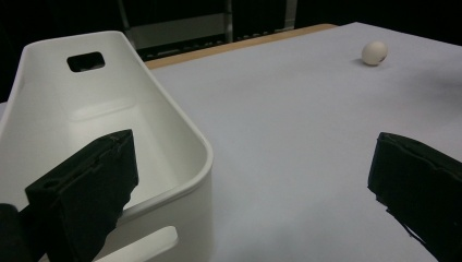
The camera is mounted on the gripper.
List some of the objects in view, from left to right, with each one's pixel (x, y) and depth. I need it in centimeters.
1. white plastic bin: [68, 93], 29.0 cm
2. white ball: [374, 52], 40.2 cm

